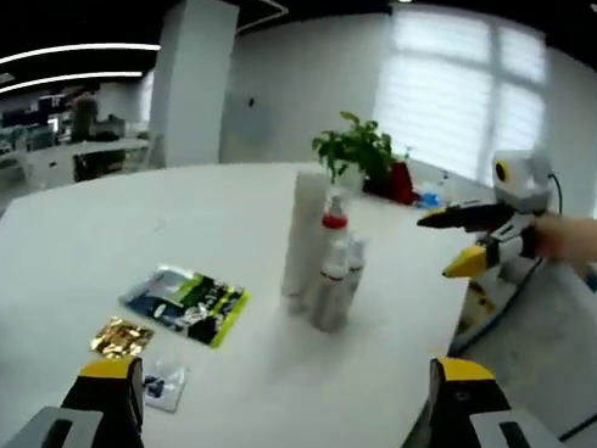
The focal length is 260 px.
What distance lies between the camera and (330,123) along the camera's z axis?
9.102ft

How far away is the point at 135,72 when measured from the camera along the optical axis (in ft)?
14.91

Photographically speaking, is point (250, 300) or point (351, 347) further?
point (250, 300)

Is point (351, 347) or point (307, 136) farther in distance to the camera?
point (307, 136)

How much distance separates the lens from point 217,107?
2804mm

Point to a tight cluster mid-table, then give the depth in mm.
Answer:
(257, 442), 161 mm

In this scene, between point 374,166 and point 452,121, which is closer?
point 374,166

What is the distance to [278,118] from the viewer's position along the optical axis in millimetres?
3203

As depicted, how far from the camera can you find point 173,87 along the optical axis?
7.484 feet

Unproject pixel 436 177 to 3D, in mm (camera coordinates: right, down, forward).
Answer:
(1323, -469, 2199)

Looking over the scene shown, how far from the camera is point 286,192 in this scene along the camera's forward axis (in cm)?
93.2

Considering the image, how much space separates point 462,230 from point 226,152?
12.164ft

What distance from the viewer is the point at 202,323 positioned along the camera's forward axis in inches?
11.29

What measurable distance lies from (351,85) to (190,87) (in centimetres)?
177.0

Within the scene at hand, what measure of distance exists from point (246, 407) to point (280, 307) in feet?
0.54

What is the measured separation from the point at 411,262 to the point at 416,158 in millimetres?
2080

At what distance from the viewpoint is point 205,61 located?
2.41 meters

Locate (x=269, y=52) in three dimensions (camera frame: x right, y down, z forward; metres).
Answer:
(-0.369, -2.434, 3.061)
